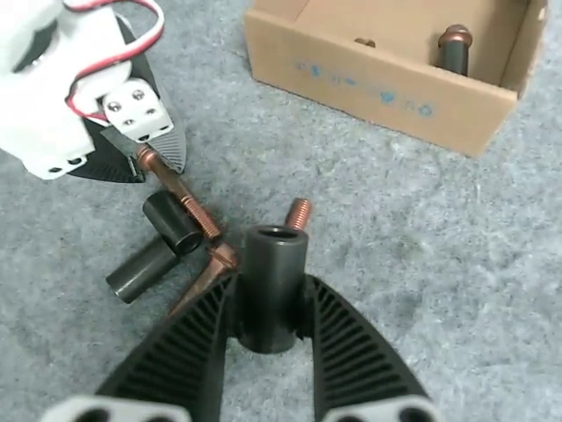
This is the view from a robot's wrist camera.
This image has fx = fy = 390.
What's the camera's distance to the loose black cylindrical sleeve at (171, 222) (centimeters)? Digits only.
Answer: 20.7
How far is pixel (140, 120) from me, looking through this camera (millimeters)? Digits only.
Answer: 164
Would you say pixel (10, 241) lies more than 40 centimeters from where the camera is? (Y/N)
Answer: N
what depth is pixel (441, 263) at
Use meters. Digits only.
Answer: 0.205
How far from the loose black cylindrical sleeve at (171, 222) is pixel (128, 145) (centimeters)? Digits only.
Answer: 7.2
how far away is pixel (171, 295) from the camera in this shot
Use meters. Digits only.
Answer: 0.205
